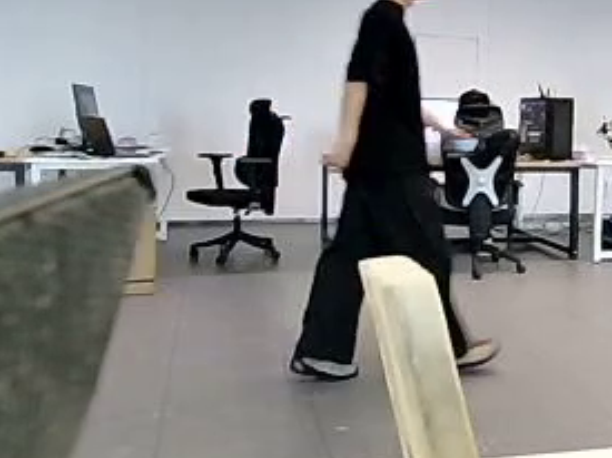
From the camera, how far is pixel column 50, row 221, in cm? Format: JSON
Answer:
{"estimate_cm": 7.6}
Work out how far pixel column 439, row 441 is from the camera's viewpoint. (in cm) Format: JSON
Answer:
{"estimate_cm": 22.0}
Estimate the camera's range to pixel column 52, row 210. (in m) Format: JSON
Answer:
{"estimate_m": 0.077}
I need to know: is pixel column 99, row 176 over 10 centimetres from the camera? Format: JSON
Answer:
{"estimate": false}
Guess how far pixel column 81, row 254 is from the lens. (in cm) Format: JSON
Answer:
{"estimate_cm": 8.1}
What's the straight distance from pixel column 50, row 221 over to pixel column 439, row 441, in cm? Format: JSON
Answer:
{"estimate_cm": 17.4}
